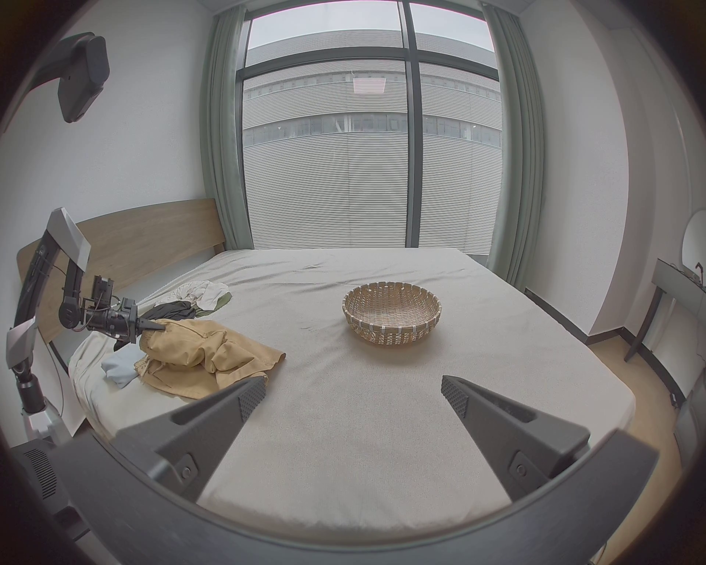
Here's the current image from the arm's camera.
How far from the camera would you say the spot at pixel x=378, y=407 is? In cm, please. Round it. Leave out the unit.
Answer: 32
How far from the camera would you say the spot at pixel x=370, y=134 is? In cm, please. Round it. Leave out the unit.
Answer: 123
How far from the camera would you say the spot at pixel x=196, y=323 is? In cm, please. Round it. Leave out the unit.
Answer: 45
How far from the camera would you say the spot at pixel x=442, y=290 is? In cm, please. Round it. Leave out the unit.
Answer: 74
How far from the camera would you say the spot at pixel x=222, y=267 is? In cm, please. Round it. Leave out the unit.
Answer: 109
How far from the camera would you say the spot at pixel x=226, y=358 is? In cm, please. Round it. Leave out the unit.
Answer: 35
